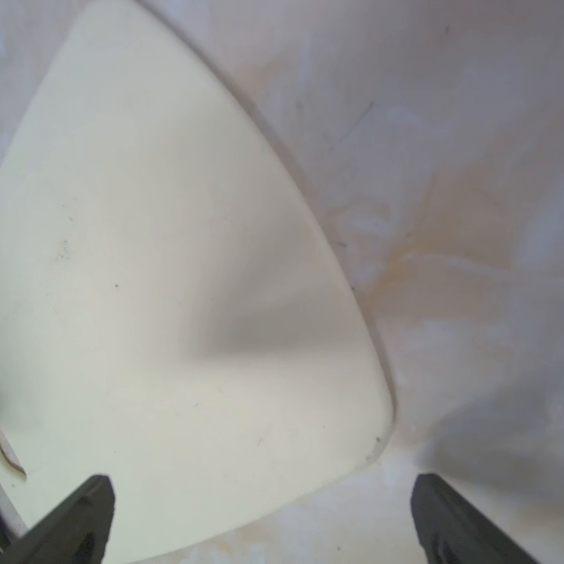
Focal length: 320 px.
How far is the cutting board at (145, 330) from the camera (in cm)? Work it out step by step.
True size: about 19.9 cm
Opposite edges: (28, 107), (247, 522)
Size in pixels = sqrt((247 - 28)^2 + (522 - 107)^2) = 469 px
Depth = focal length * true size / size in pixels = 320 * 19.9 / 469 = 13.6 cm
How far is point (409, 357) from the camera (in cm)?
9.6
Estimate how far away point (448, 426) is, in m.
0.096
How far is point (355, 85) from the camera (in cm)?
8.5
